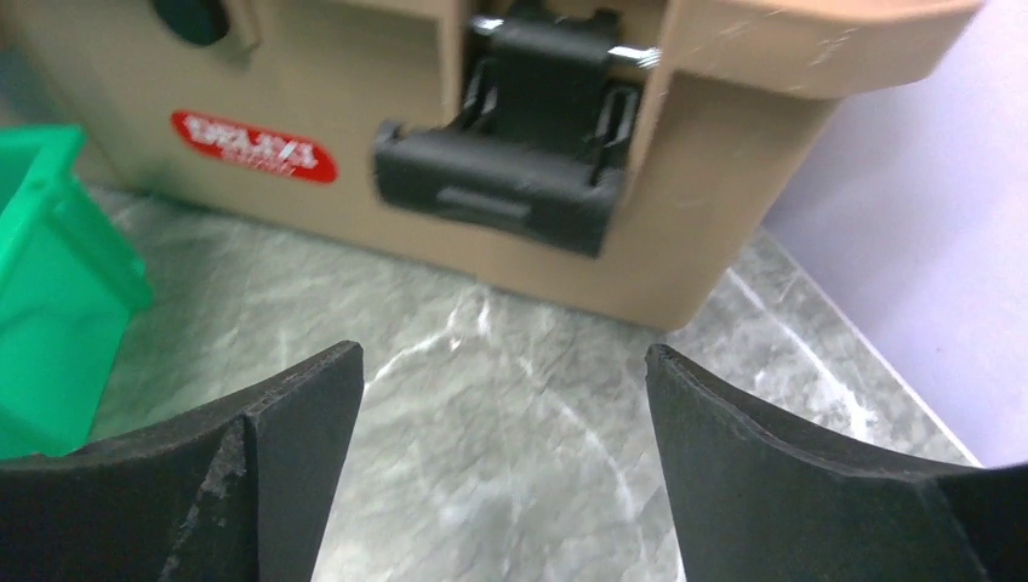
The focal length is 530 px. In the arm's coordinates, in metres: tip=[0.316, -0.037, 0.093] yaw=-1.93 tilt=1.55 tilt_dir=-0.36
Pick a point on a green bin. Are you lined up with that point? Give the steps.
Green bin: pixel (73, 281)
Where the gripper would land if it went straight down: (503, 354)
Offset right in the image ≈ -0.168 m
Offset up in the image ≈ 0.049 m
Image right, in the arm's axes = (cos(yaw), sin(yaw)) = (cos(-1.93), sin(-1.93)) = (-0.352, -0.936)
Image up, in the arm's axes = (-sin(yaw), cos(yaw)) = (0.936, -0.352)
Move = offset right * image right + offset up * image up = -0.168 * (-0.352, -0.936) + 0.049 * (0.936, -0.352) = (0.105, 0.140) m
Goal = tip + move = (0.316, -0.037) + (0.105, 0.140) = (0.421, 0.103) m
Length of the move = sqrt(0.105^2 + 0.140^2) = 0.175 m
Lined up (within 0.02 m)? 0.175 >= 0.02, so no
